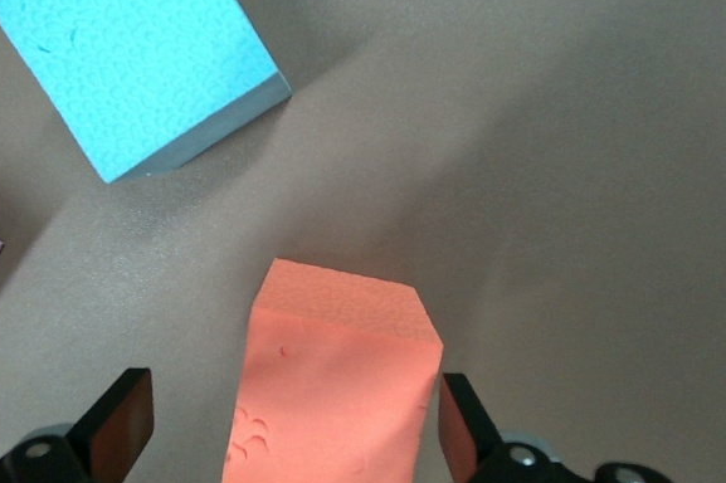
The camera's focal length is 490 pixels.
- Do you know how far the fingertips are from the orange block?
- Approximately 32 mm
- Do you know how far the fingertips are from the pebbled blue foam cube?
- Approximately 126 mm
